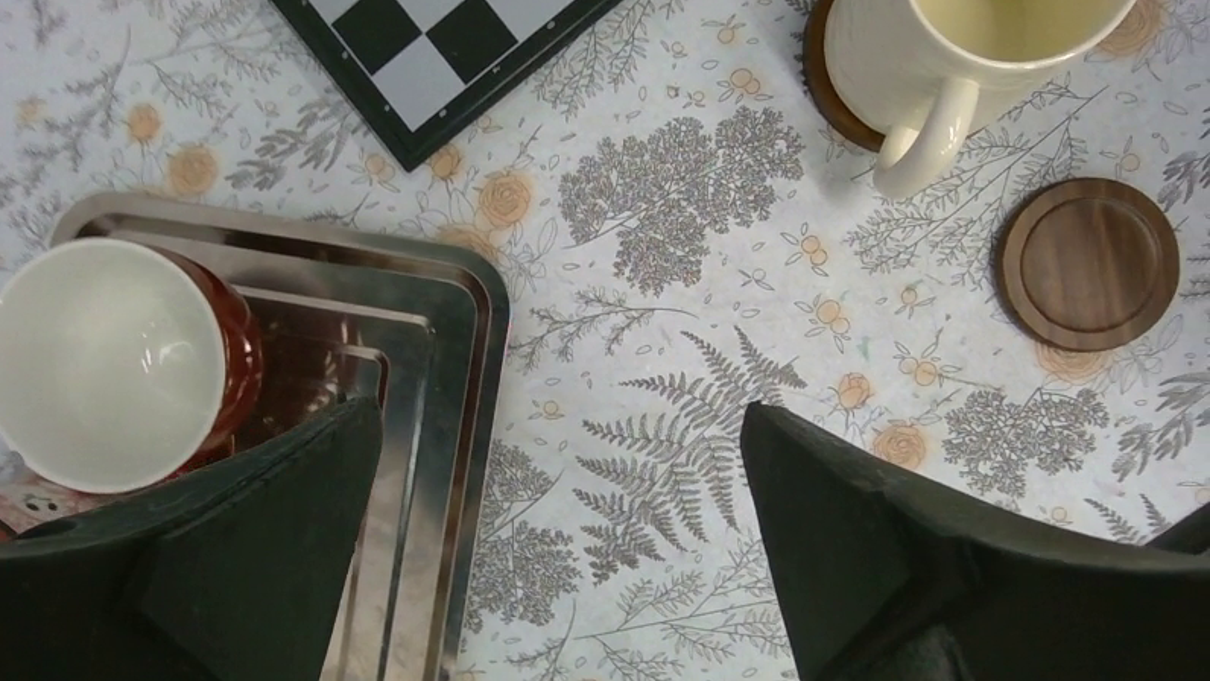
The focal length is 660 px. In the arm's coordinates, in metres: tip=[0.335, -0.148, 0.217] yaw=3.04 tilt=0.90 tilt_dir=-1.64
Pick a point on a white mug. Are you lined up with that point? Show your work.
White mug: at (926, 34)
Spot straight below the gripper: (582, 383)
Error right in the image ≈ 0.136 m
Error up in the image ≈ 0.141 m
Image right, in the arm's axes = (cos(yaw), sin(yaw)) = (cos(3.04), sin(3.04)) = (-0.995, 0.101)
Image up, in the arm's axes = (-sin(yaw), cos(yaw)) = (-0.101, -0.995)
Move = error right * image right + error up * image up = 0.136 * (-0.995, 0.101) + 0.141 * (-0.101, -0.995) = (-0.150, -0.127) m
Goal = tip + move = (0.335, -0.148) + (-0.150, -0.127) = (0.185, -0.275) m
Distance to move = sqrt((-0.150)^2 + (-0.127)^2) = 0.197 m
Lined up (within 0.02 m)? 0.197 >= 0.02, so no
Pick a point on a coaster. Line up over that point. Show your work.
Coaster: at (1087, 266)
Spot straight below the gripper: (582, 383)
Error right in the image ≈ 0.262 m
Error up in the image ≈ 0.062 m
Image right, in the arm's axes = (cos(yaw), sin(yaw)) = (cos(3.04), sin(3.04)) = (-0.995, 0.101)
Image up, in the arm's axes = (-sin(yaw), cos(yaw)) = (-0.101, -0.995)
Move = error right * image right + error up * image up = 0.262 * (-0.995, 0.101) + 0.062 * (-0.101, -0.995) = (-0.267, -0.035) m
Goal = tip + move = (0.335, -0.148) + (-0.267, -0.035) = (0.068, -0.183) m
Distance to move = sqrt((-0.267)^2 + (-0.035)^2) = 0.269 m
Already lined up (within 0.02 m)? 0.269 >= 0.02, so no
